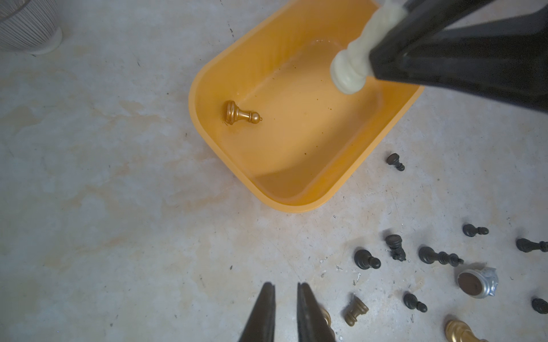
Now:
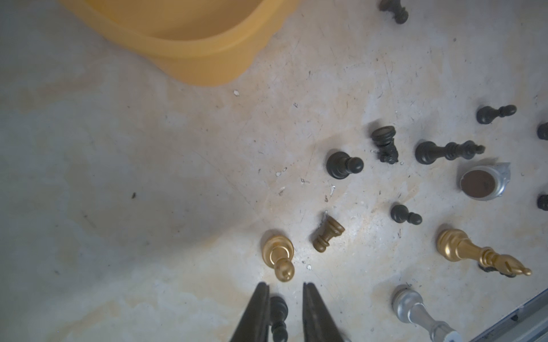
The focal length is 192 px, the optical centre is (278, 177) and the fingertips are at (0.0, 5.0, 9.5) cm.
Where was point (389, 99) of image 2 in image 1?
[396, 215]
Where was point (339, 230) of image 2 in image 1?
[364, 309]
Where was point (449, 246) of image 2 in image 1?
[454, 335]
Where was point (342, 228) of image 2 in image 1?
[367, 308]
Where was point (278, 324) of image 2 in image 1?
out of view
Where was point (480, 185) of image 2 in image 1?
[472, 285]
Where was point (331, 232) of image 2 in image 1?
[359, 311]
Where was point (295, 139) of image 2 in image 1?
[333, 238]
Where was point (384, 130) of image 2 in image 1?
[393, 237]
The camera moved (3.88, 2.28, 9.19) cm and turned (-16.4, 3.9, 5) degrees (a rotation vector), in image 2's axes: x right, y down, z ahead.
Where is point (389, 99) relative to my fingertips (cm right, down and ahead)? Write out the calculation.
In image 1: (396, 215)
Lens distortion: small, but non-square pixels can throw off triangulation
Depth by eye: about 16.3 cm
Right of the camera: about 9.5 cm
Down from the camera: about -6.2 cm
Offset = (right, down, depth) - fingertips = (9.5, -6.2, 16.3) - (0.0, 5.0, 9.5) = (9.5, -11.2, 6.8) cm
Would closing now pinch that exact spot? no
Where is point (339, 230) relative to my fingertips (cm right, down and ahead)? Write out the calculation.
In image 1: (364, 309)
Lens distortion: small
Corrected for the turn = (364, 309) rotated by (16.4, -3.9, -5) degrees = (346, 232)
Disparity in x = 346 - 339 = 7 px, too small to triangulate
Depth by eye: about 15.0 cm
Right of the camera: about 4.8 cm
Down from the camera: about 3.9 cm
Offset = (right, down, depth) - fingertips = (4.8, 3.9, 15.0) - (0.0, 5.0, 9.5) = (4.8, -1.1, 5.5) cm
Would closing now pinch that exact spot? no
